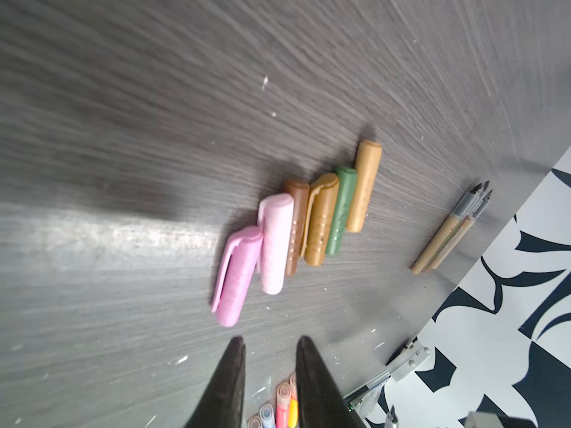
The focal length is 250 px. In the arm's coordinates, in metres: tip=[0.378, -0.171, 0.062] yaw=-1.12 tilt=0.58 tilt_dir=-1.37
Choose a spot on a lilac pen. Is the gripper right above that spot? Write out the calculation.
Lilac pen: pixel (244, 243)
Spot straight below the gripper: (216, 269)
Error right in the picture ≈ 0.013 m
Error up in the picture ≈ 0.016 m
Picture right, in the arm's axes = (cos(yaw), sin(yaw)) = (cos(-1.12), sin(-1.12)) = (0.436, -0.900)
Picture up, in the arm's axes = (-sin(yaw), cos(yaw)) = (0.900, 0.436)
Move = error right * picture right + error up * picture up = 0.013 * (0.436, -0.900) + 0.016 * (0.900, 0.436) = (0.020, -0.005) m
Goal = tip + move = (0.378, -0.171) + (0.020, -0.005) = (0.398, -0.176) m
Length of the move = sqrt(0.020^2 + (-0.005)^2) = 0.021 m
Lined up (within 0.02 m)? 0.021 >= 0.02, so no
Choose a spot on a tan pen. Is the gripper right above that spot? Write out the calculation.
Tan pen: pixel (369, 152)
Spot straight below the gripper: (216, 269)
Error right in the picture ≈ 0.090 m
Error up in the picture ≈ 0.043 m
Picture right, in the arm's axes = (cos(yaw), sin(yaw)) = (cos(-1.12), sin(-1.12)) = (0.436, -0.900)
Picture up, in the arm's axes = (-sin(yaw), cos(yaw)) = (0.900, 0.436)
Move = error right * picture right + error up * picture up = 0.090 * (0.436, -0.900) + 0.043 * (0.900, 0.436) = (0.078, -0.062) m
Goal = tip + move = (0.378, -0.171) + (0.078, -0.062) = (0.456, -0.233) m
Length of the move = sqrt(0.078^2 + (-0.062)^2) = 0.100 m
Lined up (within 0.02 m)? 0.100 >= 0.02, so no
